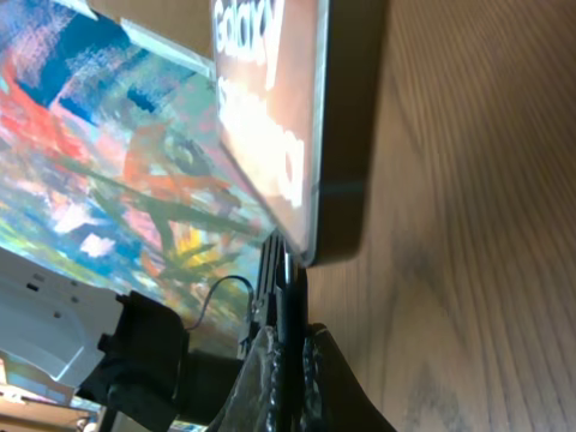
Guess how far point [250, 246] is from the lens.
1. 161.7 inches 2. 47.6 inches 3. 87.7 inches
2.
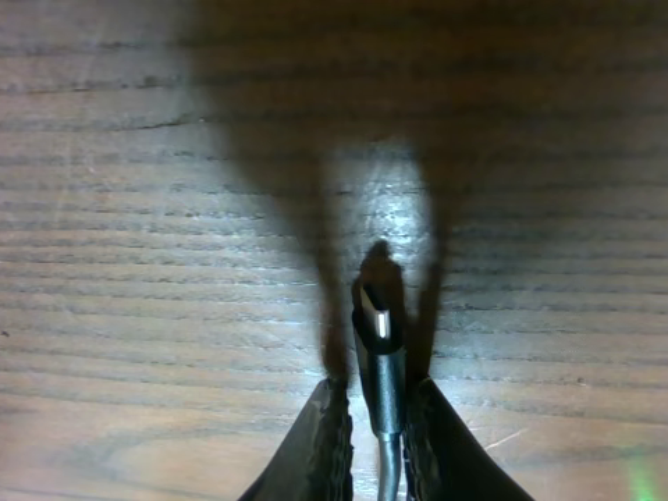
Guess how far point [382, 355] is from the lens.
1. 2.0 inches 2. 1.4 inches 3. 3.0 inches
3.
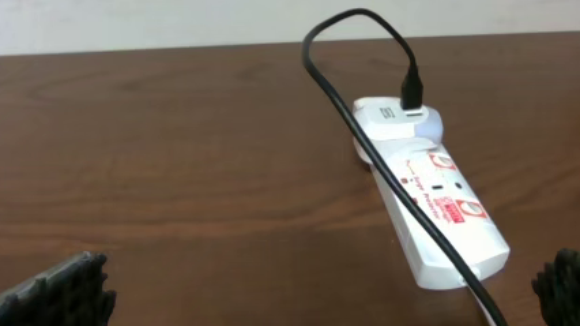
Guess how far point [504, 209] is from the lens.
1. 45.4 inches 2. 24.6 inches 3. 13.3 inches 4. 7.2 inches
3.
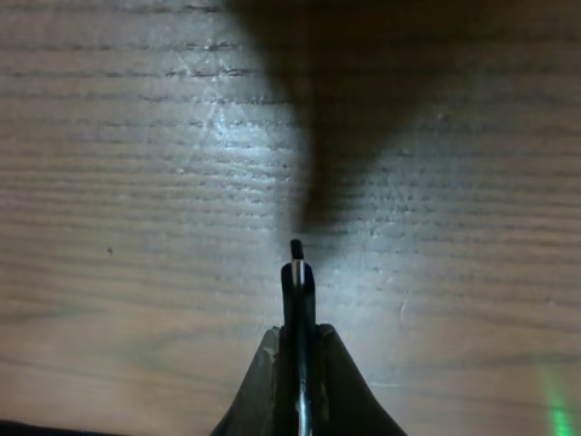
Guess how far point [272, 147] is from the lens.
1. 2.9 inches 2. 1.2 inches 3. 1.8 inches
1.
